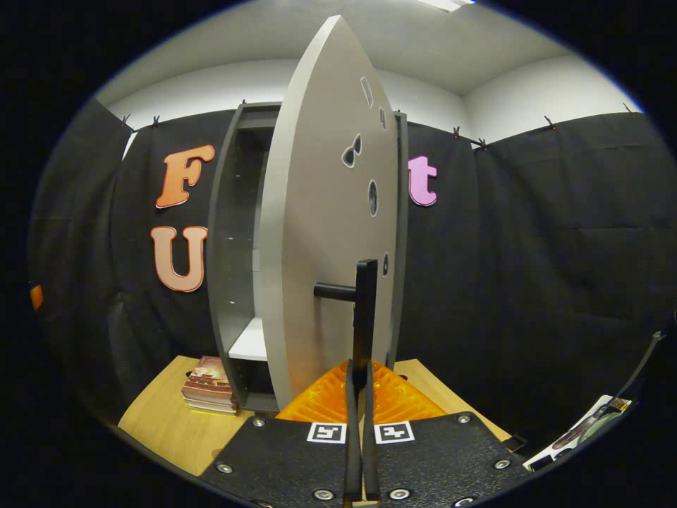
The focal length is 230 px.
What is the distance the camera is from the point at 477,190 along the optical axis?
45.2 cm

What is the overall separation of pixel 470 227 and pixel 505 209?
0.325 ft

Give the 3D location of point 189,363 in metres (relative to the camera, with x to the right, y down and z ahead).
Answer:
(-0.263, 0.208, 0.285)

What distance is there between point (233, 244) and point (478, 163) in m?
0.59

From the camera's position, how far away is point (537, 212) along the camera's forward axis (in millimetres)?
306

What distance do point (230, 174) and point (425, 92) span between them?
0.72m

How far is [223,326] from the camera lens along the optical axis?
0.17 meters

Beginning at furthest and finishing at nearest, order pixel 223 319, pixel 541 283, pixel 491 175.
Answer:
pixel 491 175 > pixel 541 283 > pixel 223 319

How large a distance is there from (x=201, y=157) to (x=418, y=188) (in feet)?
1.40

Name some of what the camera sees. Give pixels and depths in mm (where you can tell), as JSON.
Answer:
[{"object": "door", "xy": [320, 233]}, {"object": "books", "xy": [209, 386], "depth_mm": 193}]

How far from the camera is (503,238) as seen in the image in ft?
1.29

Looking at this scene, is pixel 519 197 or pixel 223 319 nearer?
pixel 223 319

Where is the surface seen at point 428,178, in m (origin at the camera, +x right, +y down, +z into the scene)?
(0.185, -0.182, 0.422)

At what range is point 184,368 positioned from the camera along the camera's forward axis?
0.871 feet

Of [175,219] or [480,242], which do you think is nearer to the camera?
[175,219]

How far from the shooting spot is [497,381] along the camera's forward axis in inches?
13.38

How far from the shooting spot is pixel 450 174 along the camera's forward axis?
0.44 meters

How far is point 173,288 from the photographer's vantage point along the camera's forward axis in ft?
1.11
